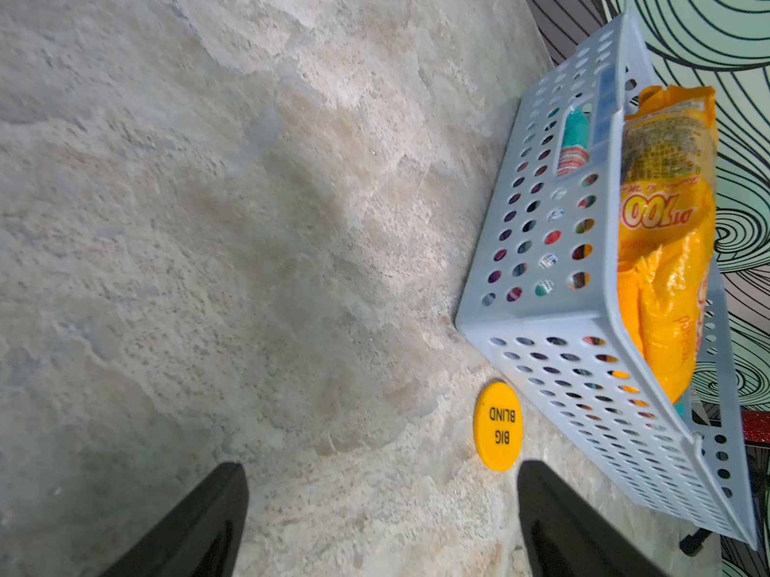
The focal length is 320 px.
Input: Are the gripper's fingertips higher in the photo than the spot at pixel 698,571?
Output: Yes.
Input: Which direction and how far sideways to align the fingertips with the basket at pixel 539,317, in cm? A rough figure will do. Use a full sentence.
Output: The arm's lateral step to align the jaws with the basket at pixel 539,317 is 7 cm to the right.
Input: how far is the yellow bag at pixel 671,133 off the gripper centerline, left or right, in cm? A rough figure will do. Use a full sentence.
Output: The lateral move that lines the hand up with the yellow bag at pixel 671,133 is 20 cm to the right.
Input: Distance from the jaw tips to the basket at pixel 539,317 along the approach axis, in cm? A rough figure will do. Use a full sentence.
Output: Projected onto the approach axis, the distance from the fingertips to the basket at pixel 539,317 comes to 6 cm.
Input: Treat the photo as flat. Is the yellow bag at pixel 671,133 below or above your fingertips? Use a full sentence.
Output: The yellow bag at pixel 671,133 appears above the fingertips in the photo.
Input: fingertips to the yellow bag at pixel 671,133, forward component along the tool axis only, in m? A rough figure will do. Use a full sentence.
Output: The remaining forward travel before the fingers are even with the yellow bag at pixel 671,133 is 0.18 m.
